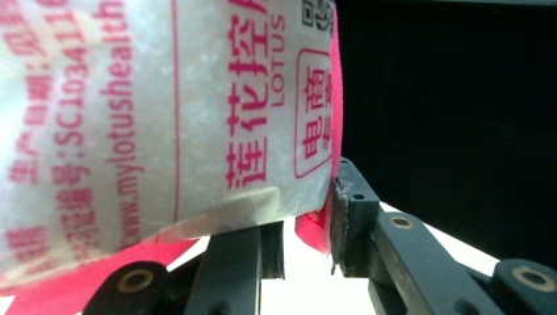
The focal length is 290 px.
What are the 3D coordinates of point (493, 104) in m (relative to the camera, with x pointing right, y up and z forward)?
(0.273, 0.068, 0.360)

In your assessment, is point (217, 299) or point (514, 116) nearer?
point (217, 299)

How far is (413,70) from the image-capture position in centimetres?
41.9

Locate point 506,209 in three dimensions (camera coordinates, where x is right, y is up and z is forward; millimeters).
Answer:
(295, -67, 367)

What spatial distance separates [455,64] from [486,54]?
0.117 ft

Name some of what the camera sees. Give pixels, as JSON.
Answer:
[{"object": "bag", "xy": [315, 227]}]

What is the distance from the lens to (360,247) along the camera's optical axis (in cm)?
7.9

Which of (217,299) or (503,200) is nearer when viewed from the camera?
(217,299)

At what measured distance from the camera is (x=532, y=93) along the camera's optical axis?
334 mm

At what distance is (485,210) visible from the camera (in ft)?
1.26

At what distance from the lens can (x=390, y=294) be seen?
0.07 m

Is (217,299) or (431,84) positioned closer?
(217,299)

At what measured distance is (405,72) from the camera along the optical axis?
42.8 cm

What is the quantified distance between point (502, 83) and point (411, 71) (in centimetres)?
11.3

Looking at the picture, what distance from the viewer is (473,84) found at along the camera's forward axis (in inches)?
14.60

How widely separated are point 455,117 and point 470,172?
78 millimetres

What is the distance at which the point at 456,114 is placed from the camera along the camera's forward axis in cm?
39.0

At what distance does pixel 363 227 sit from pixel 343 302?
0.15 meters
